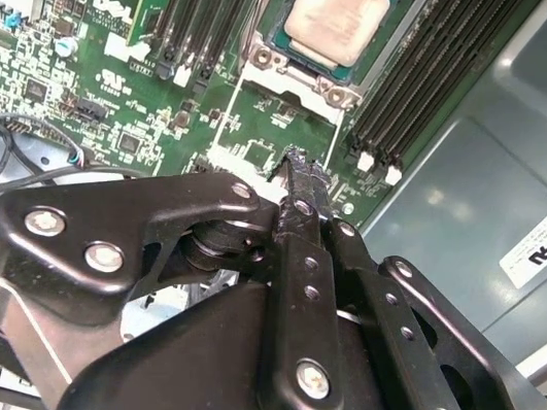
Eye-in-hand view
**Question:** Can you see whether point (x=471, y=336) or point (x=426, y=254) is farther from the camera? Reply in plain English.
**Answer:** It would be point (x=426, y=254).

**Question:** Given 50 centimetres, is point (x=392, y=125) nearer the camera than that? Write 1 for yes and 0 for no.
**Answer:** 1

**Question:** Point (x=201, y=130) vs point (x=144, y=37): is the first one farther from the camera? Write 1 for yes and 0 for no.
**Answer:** 1

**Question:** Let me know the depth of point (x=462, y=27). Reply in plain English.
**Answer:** Point (x=462, y=27) sits about 21.5 centimetres away.

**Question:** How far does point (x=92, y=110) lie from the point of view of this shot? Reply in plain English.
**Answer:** Its depth is about 23.7 centimetres.

